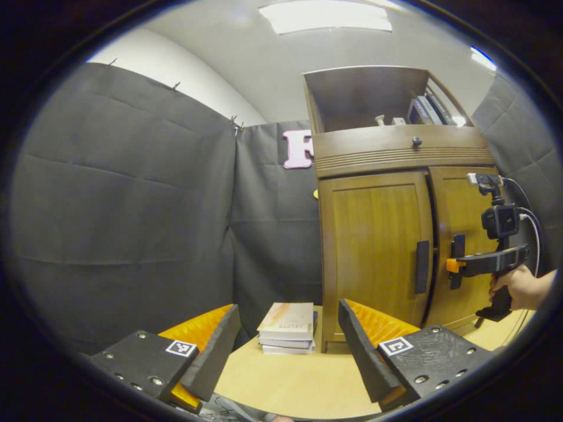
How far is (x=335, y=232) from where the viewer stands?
486 mm

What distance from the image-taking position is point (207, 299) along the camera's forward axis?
2.967 feet

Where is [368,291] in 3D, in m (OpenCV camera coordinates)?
(0.234, 0.247, 0.429)

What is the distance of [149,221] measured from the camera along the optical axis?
765 mm

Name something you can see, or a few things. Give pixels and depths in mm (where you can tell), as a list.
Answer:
- pale wooden table [287,384]
- shoe cabinet [402,158]: 433 mm

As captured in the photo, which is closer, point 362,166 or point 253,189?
point 362,166

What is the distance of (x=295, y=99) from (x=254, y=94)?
1.986ft

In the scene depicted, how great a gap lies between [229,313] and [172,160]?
1091 millimetres

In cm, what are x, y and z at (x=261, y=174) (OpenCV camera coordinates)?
(-14.3, -29.8, 133.6)

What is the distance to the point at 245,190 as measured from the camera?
129.7 centimetres

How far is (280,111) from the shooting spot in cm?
251.3

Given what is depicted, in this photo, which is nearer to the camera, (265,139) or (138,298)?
(138,298)

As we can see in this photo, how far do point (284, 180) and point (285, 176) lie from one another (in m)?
0.04

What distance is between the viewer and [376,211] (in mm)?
449

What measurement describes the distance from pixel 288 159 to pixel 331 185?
0.93 metres

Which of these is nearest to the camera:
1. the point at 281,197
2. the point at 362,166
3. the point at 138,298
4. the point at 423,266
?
the point at 423,266

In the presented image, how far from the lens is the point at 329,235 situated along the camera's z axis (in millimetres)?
491

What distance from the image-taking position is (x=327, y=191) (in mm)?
508
